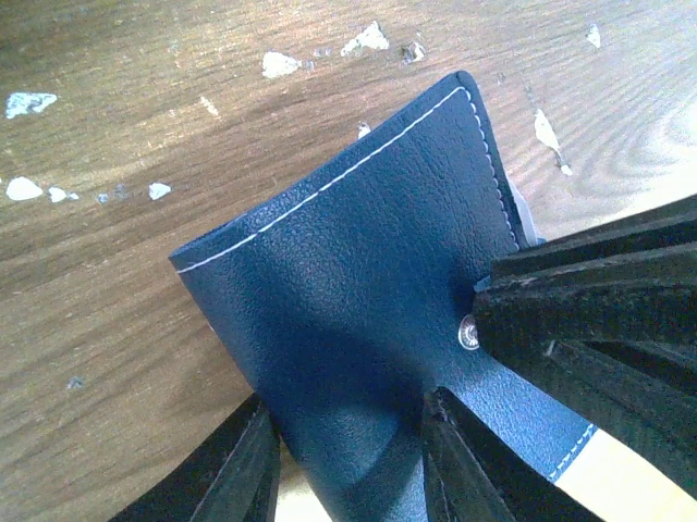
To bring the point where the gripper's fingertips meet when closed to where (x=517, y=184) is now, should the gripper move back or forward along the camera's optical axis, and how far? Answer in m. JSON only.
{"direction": "forward", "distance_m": 0.028}

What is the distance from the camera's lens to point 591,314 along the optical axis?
0.218 feet

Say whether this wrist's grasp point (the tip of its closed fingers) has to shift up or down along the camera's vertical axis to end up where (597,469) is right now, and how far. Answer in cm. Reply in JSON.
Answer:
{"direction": "down", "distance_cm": 3.6}

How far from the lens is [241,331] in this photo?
0.247 feet

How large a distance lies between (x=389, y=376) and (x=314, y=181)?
42mm

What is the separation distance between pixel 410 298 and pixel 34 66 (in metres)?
0.084

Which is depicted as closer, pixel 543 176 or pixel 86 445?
pixel 86 445

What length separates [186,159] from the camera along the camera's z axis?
0.090m

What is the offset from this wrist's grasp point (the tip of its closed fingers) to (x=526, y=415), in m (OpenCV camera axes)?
(0.044, 0.003, 0.010)

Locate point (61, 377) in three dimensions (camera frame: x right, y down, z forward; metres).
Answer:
(-0.056, 0.022, 0.084)

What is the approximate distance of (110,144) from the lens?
0.276 ft

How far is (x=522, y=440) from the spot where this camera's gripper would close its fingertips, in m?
0.045

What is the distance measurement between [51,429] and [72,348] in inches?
0.64

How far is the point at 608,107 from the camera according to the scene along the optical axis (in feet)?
0.445

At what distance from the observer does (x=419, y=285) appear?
88mm

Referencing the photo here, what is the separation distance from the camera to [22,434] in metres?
0.082

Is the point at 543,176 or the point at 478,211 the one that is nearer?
the point at 478,211

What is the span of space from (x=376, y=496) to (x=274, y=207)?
6.4 centimetres

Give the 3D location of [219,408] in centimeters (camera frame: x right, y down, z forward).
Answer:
(-2.9, 3.2, 9.5)

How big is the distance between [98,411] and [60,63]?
69mm

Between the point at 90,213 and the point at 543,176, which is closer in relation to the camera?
the point at 90,213

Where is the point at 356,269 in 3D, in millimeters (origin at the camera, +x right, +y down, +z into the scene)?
(2, 1, 81)

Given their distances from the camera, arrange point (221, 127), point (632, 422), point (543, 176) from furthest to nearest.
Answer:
point (543, 176)
point (221, 127)
point (632, 422)

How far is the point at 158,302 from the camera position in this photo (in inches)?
3.52

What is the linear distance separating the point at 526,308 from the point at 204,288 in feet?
0.186

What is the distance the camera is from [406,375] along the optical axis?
0.089m

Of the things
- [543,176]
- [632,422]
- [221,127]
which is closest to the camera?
[632,422]
